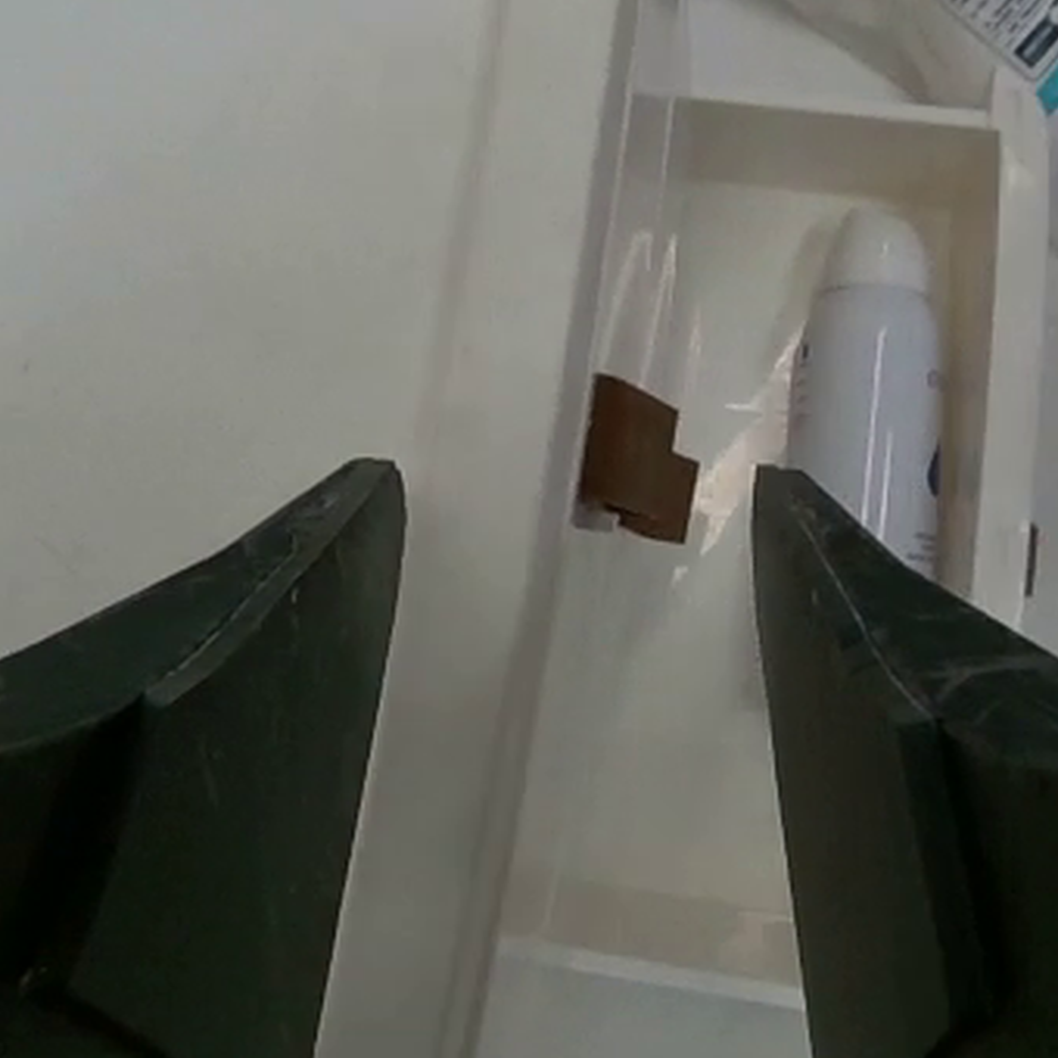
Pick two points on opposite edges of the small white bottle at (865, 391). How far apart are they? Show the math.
True span ≈ 4.5 cm
Edges: (793, 390), (942, 394)
Span in pixels = √((942 − 793)² + (394 − 390)²) = 149 px
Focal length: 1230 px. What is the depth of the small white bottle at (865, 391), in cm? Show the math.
Distance = focal length × true span / span in pixels = 1230 × 4.5 / 149 = 37.1 cm
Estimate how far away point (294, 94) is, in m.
0.177
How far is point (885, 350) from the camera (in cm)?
35.8
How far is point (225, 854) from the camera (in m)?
0.088
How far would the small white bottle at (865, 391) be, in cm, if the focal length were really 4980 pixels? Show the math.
Distance = focal length × true span / span in pixels = 4980 × 4.5 / 149 = 150.4 cm
